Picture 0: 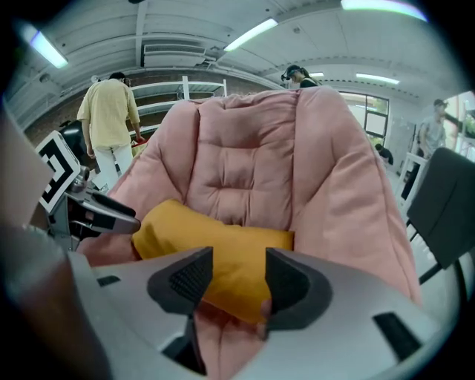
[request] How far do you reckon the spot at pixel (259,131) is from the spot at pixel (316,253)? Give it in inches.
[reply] about 13.3 in
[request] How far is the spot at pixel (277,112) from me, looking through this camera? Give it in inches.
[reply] about 11.6 in
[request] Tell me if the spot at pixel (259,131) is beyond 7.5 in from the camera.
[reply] yes
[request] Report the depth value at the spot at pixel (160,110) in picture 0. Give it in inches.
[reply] about 74.2 in
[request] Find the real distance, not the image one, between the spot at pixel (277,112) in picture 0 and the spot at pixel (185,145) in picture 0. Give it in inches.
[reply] about 12.8 in
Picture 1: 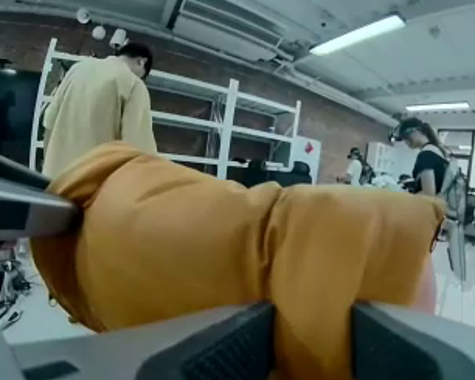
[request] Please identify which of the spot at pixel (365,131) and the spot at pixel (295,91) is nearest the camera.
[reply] the spot at pixel (295,91)
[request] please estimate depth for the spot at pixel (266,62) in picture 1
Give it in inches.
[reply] about 127.5 in
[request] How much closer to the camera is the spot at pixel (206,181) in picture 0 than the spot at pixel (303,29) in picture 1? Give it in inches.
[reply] 84.8 in
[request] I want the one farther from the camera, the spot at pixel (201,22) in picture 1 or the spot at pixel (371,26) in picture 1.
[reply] the spot at pixel (201,22) in picture 1
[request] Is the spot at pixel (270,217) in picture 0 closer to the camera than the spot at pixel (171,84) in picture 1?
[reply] yes
